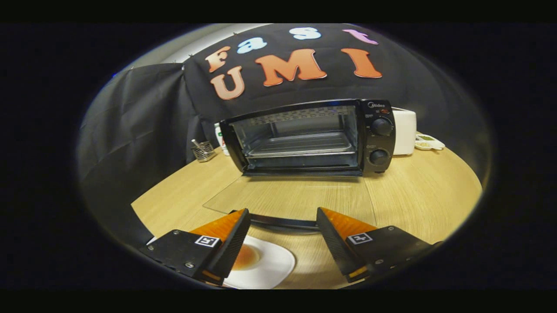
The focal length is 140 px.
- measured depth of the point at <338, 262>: 71 millimetres
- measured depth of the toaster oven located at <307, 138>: 390 millimetres
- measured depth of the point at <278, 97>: 730 millimetres
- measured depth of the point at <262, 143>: 409 millimetres
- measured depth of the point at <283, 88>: 691 millimetres
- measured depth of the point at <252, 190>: 315 millimetres
